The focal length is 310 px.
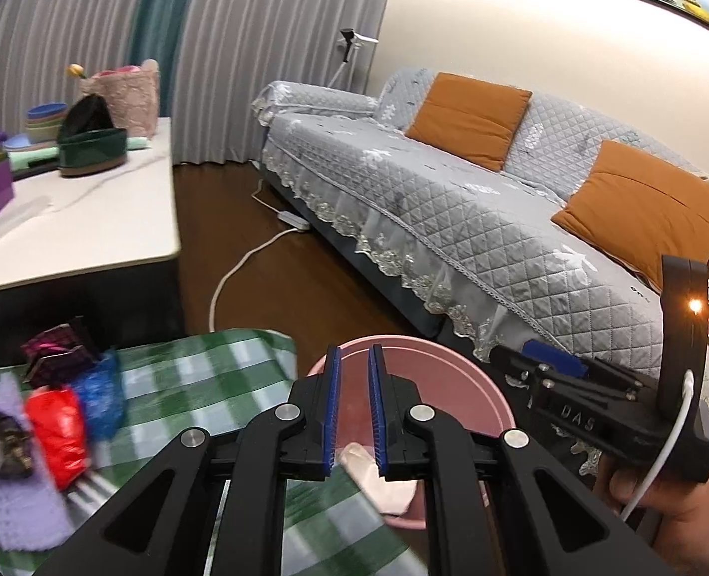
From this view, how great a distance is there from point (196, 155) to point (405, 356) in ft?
6.555

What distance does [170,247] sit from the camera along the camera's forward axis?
0.225 m

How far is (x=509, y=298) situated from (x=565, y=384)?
0.433 m

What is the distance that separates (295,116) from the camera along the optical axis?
4.246 ft

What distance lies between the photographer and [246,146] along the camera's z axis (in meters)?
1.890

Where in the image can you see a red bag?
(56, 431)

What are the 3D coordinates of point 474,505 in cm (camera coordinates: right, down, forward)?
(2.4, 4.5, 4.8)

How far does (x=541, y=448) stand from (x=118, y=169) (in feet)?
1.905

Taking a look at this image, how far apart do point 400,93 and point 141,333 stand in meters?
1.796

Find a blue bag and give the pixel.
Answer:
[101,396]

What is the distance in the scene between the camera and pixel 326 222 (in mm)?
1054

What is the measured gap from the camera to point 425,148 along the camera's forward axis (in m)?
1.093

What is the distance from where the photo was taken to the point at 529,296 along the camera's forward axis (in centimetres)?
49.3

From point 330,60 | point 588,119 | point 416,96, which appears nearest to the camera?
point 588,119

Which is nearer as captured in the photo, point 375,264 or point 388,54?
point 375,264

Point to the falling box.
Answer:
[381, 480]

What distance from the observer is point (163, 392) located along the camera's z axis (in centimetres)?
22.1

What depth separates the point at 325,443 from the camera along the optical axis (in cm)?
7.2

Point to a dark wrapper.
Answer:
(4, 443)

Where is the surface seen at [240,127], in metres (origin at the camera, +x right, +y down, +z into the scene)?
(-0.772, -1.079, 1.775)

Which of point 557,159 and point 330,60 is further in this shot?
point 330,60

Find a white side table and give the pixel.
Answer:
(66, 221)
